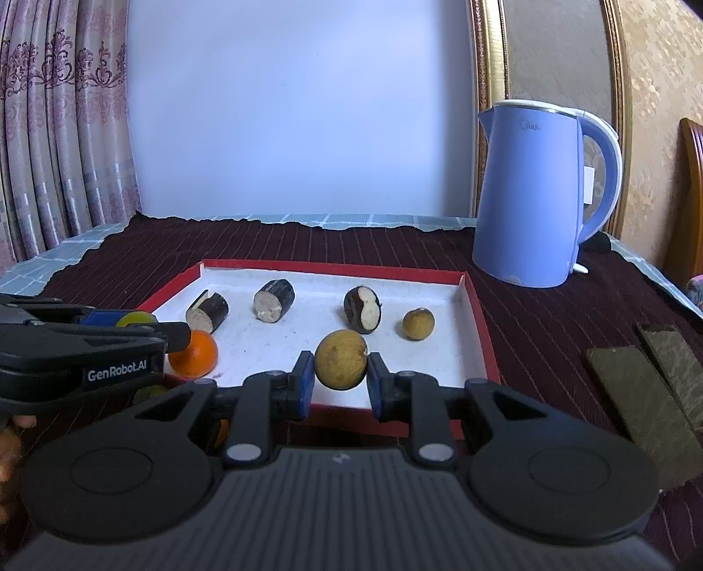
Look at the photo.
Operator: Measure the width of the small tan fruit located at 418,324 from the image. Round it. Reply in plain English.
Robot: About 3cm across.
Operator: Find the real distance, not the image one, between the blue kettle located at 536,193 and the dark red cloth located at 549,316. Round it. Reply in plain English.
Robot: Close to 15cm.
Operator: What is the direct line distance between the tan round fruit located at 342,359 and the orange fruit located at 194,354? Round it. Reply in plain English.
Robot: Looks like 16cm.
